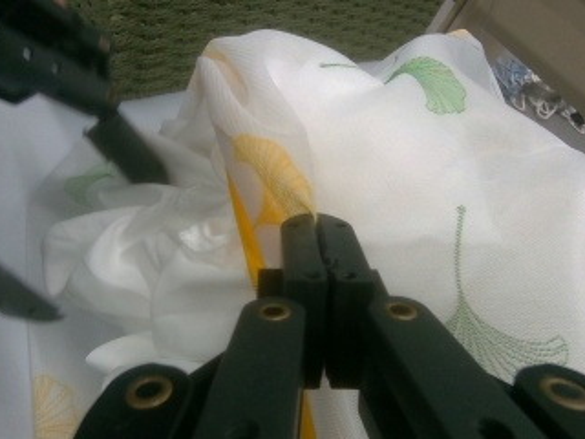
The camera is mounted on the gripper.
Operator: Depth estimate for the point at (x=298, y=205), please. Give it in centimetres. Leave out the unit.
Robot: 12.0
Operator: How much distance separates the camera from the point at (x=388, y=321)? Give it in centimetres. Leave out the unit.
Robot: 6.7
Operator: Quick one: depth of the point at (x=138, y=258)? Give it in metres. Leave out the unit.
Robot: 0.165
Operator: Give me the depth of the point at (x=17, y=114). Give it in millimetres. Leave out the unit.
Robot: 267
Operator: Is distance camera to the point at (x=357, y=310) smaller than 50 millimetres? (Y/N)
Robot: N
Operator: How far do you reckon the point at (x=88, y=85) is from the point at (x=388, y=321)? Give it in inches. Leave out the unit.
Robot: 6.5
